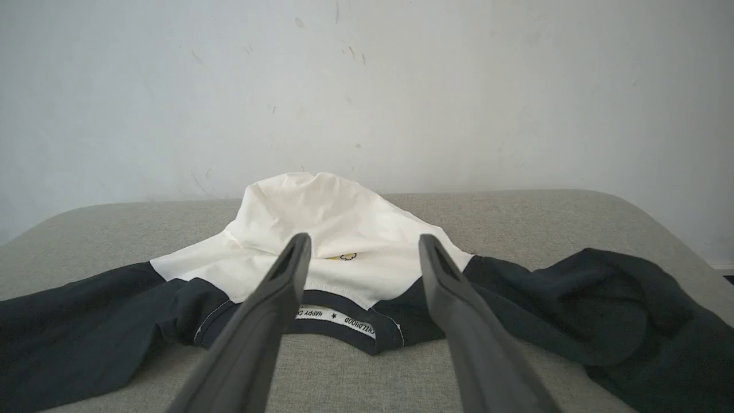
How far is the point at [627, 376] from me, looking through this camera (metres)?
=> 0.182 metres, roughly.
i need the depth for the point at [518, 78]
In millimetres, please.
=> Estimated at 458 millimetres.
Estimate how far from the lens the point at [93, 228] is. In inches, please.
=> The depth is 18.1 inches.
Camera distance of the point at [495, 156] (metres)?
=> Roughly 0.535 metres.
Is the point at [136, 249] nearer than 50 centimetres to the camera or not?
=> yes
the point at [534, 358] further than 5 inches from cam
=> yes
